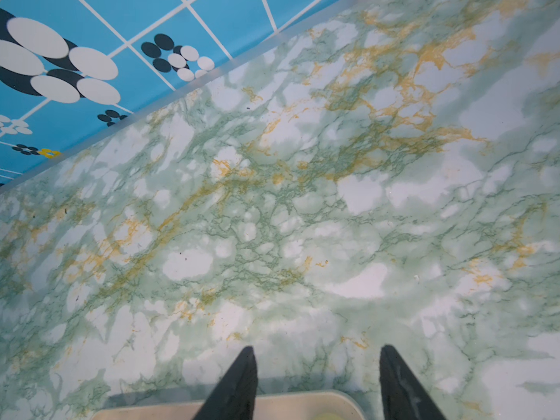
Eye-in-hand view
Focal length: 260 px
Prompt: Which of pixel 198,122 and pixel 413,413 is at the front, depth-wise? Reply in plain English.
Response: Pixel 413,413 is in front.

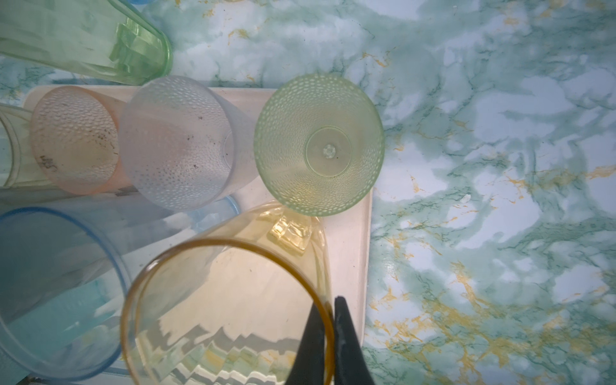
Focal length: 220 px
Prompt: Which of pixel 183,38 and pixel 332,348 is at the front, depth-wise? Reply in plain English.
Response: Pixel 332,348 is in front.

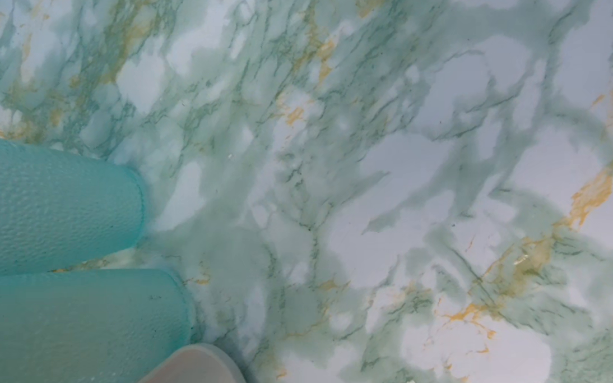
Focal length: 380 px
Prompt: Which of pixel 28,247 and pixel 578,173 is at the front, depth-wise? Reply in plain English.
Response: Pixel 578,173 is in front.

